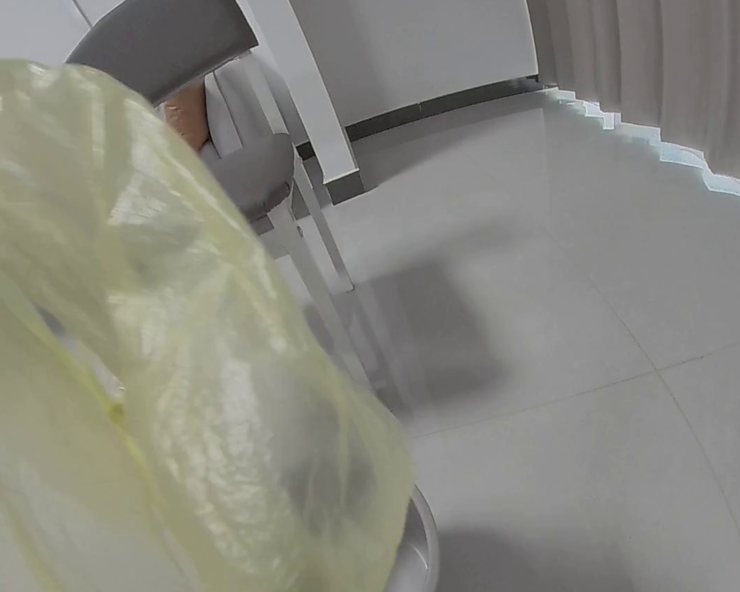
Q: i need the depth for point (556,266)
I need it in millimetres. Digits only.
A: 810
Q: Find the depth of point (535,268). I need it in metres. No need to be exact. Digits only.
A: 0.82
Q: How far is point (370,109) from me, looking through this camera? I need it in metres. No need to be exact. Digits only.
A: 1.85
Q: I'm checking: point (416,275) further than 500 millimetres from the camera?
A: Yes
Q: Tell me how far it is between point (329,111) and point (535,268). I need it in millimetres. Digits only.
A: 866
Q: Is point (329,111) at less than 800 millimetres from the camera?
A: No
